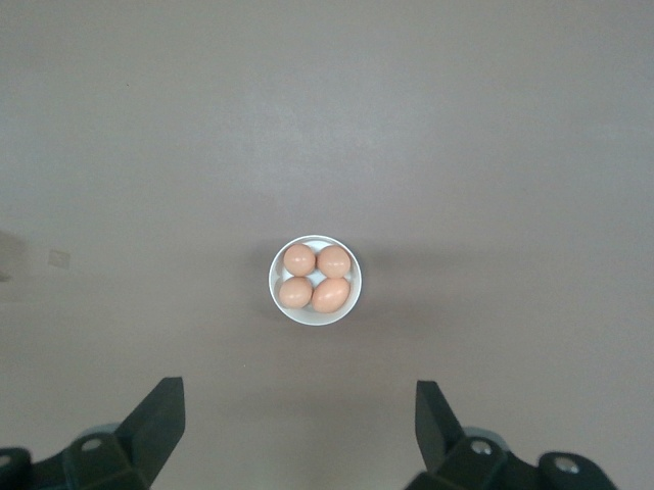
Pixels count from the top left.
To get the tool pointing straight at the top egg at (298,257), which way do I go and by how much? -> Move the gripper 2.4 cm left and 0.7 cm up.
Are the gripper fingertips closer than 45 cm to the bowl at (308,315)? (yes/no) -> Yes.
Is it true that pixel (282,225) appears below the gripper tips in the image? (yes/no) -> No.
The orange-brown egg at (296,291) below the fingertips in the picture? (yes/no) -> No.
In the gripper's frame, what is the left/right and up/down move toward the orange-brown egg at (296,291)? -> To center the orange-brown egg at (296,291) on the tool axis, the gripper moves 2.7 cm left and 3.6 cm down.
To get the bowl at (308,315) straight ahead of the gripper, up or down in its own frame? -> In the gripper's own frame, the vertical direction toward the bowl at (308,315) is down.
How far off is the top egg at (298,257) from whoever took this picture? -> It's roughly 49.7 cm from the lens.
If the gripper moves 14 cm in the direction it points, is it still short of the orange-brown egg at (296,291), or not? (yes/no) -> Yes.
